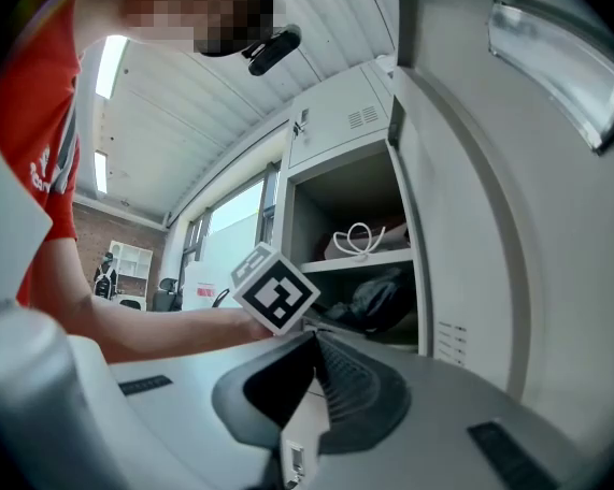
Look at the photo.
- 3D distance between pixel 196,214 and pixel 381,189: 350.2 cm.
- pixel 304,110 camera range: 46.2 cm.
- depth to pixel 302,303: 16.4 cm.
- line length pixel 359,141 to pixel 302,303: 33.1 cm.
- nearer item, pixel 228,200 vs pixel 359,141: Pixel 359,141.
